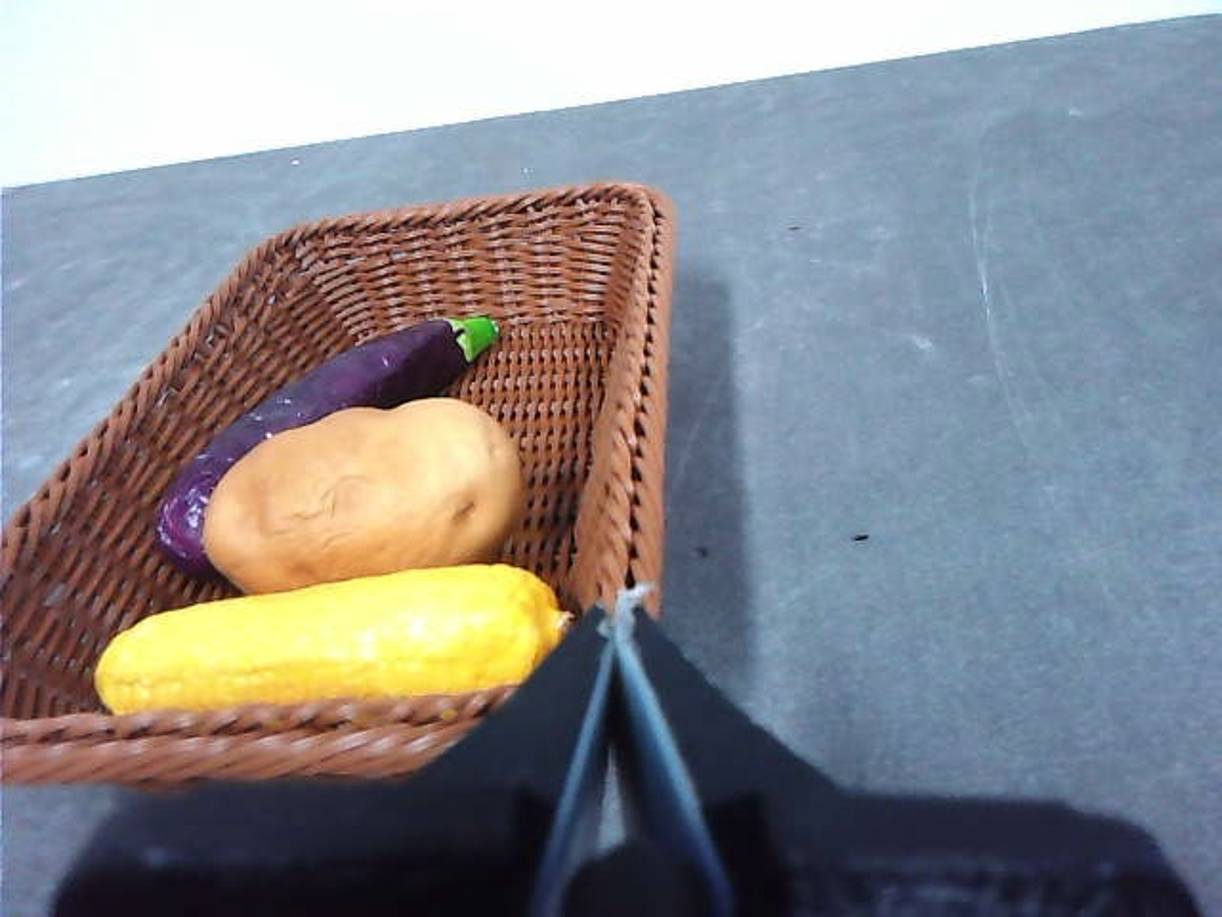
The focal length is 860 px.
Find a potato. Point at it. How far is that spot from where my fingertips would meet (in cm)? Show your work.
Where the fingertips would meet: at (625, 621), depth ≈ 13.4 cm
Potato: at (367, 491), depth ≈ 24.0 cm
Forward = object depth - fingertip depth = 24.0 - 13.4 = 10.6 cm
Right of the fingertips ≈ -7.2 cm
Down from the fingertips ≈ -1.6 cm
Total distance = √(forward² + right² + down²) = √(10.6² + (-7.2)² + (-1.6)²) = 12.9 cm
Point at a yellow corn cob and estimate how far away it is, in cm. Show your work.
Position in the image: (447, 629)
Opposite edges: (101, 656), (562, 621)
Size in the image = √((562 - 101)² + (656 - 621)²) = 462 px
Real size ≈ 12.6 cm
Depth = focal length · real size / size in the image = 860 · 12.6 / 462 = 23.5 cm
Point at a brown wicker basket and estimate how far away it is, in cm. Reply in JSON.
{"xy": [566, 266], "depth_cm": 40.0}
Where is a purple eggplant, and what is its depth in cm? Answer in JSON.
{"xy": [409, 363], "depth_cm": 33.9}
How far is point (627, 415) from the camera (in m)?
0.26
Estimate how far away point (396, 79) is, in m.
0.70
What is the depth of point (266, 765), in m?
0.18
